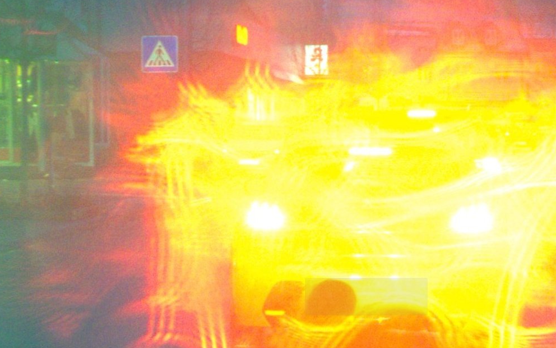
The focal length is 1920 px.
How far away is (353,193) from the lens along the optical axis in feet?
36.5

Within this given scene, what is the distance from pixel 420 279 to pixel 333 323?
1.84 ft

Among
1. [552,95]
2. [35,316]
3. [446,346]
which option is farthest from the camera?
[552,95]

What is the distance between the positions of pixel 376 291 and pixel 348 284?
0.17 metres

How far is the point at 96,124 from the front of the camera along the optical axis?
47.6m

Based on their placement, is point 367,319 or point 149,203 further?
point 149,203

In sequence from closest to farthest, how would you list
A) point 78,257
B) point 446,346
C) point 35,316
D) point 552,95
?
1. point 446,346
2. point 35,316
3. point 552,95
4. point 78,257

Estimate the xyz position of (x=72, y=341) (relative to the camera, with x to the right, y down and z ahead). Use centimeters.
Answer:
(-140, 113, 1309)

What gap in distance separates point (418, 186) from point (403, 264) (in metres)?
0.48

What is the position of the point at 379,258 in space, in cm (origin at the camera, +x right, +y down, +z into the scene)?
(59, 49, 1113)

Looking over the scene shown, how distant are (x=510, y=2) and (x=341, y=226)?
71.8ft

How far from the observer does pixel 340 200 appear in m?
11.1

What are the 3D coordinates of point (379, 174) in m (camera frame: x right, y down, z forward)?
(0.60, 0.00, 11.33)

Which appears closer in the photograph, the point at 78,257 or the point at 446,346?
the point at 446,346

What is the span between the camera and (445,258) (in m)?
11.1

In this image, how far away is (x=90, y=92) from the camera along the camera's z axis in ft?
130

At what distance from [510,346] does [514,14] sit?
21.9 m

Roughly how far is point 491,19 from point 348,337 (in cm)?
2208

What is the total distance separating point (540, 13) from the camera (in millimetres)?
32384

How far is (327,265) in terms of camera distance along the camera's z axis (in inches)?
440

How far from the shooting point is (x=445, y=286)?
11081mm

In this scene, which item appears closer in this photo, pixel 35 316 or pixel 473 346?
pixel 473 346

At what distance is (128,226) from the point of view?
3950 centimetres
